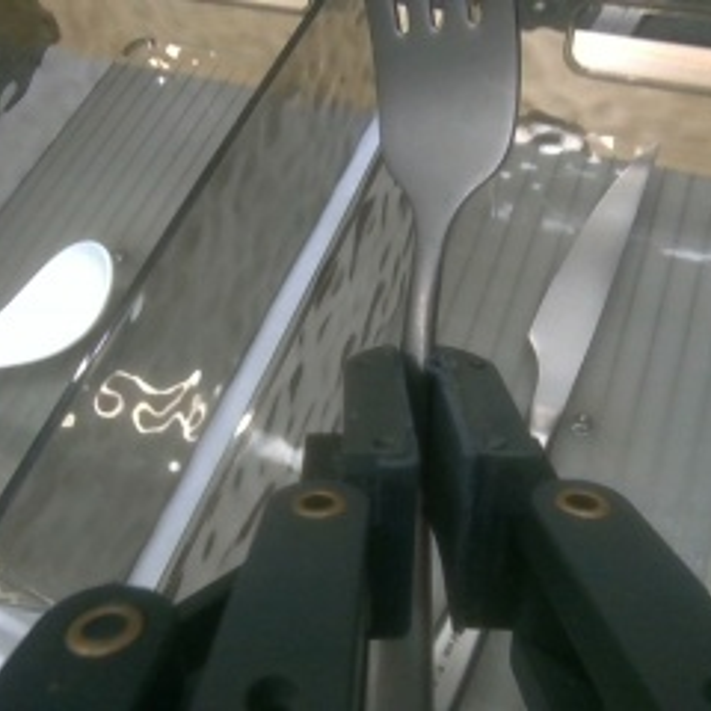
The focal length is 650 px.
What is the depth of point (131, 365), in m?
0.181
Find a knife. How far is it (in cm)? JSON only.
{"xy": [570, 312], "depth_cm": 23.4}
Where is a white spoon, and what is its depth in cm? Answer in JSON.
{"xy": [51, 312], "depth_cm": 24.8}
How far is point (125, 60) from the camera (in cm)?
33.5
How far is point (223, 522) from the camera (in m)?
0.154
